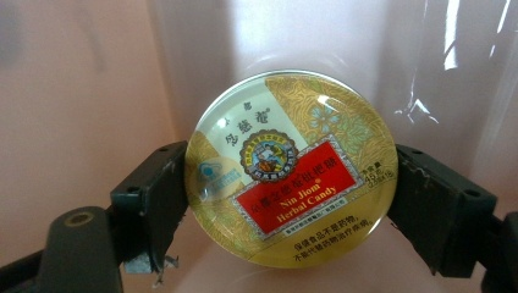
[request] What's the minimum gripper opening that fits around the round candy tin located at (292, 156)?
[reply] 6.5cm
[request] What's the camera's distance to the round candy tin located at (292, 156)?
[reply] 8.1cm
